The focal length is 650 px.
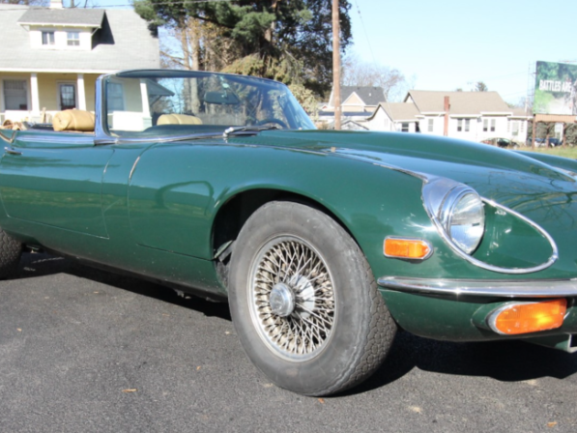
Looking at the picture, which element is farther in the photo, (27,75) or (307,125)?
(27,75)

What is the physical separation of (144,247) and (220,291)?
1.54 feet

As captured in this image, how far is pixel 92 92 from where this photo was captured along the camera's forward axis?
3252cm

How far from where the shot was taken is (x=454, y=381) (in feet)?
9.19

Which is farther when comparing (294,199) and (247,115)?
(247,115)

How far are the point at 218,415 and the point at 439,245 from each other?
1053 millimetres

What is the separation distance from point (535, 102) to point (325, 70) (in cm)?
1554

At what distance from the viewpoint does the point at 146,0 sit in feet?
96.8

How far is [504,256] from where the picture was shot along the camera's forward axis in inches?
88.0

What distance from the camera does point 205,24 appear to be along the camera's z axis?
3030 cm

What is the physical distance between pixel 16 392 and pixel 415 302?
5.47 ft

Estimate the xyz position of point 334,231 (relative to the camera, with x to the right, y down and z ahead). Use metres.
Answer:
(0.18, 0.06, 2.45)

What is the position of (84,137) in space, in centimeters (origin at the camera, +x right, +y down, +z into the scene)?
(-116, -45, 381)

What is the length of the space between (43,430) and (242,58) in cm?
2717

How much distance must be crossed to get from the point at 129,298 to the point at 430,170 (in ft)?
7.77

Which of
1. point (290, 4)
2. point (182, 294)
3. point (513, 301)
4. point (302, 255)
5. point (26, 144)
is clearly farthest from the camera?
point (290, 4)

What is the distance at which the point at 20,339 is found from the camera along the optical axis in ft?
11.2

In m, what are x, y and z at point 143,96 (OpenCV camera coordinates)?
(-0.86, -0.71, 3.92)

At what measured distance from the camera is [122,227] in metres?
3.30

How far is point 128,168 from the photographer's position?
3.31 metres

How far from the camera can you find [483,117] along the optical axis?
5865 cm

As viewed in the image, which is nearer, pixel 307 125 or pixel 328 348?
pixel 328 348

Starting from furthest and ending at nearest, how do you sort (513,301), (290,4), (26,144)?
(290,4) → (26,144) → (513,301)
